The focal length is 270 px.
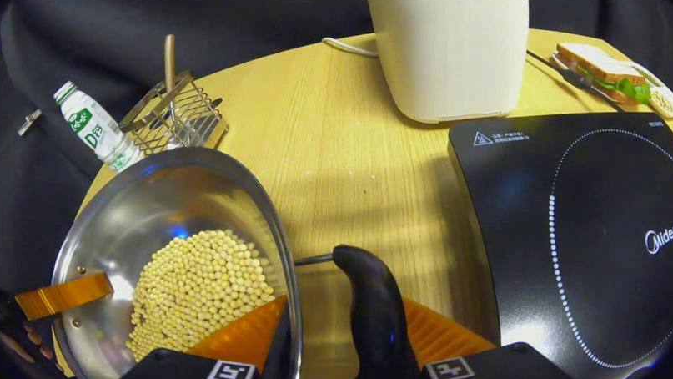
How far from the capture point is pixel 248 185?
0.148 meters

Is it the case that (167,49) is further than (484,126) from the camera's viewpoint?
Yes

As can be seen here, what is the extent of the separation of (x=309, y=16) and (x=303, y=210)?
517 mm

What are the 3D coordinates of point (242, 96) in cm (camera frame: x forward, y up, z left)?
(37.5, 16.1, 14.6)

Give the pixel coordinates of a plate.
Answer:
(665, 103)

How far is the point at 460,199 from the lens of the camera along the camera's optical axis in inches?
7.43

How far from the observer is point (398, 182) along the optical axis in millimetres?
212

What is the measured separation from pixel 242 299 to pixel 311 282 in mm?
55

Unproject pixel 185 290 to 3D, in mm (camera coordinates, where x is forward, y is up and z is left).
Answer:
(187, -98, 127)

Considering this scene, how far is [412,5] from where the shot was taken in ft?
0.448

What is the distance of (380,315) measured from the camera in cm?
9.9

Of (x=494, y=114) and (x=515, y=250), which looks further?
(x=494, y=114)

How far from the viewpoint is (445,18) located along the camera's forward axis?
13.8 centimetres

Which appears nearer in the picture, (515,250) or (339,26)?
(515,250)

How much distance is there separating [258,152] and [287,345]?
0.757 ft

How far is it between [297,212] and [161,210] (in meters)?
0.129

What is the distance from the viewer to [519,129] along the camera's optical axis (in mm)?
153

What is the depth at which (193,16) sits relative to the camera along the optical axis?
41.2 centimetres
